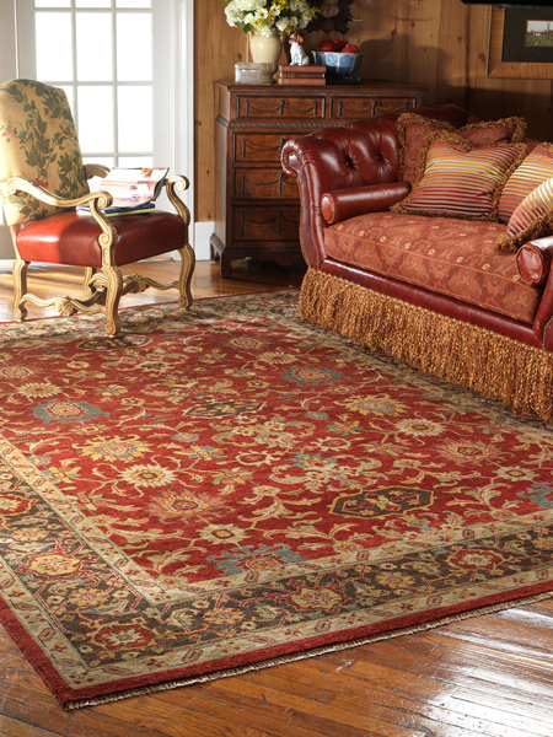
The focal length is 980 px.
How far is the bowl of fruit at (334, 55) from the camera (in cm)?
590.2
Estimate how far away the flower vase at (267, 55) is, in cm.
589.5
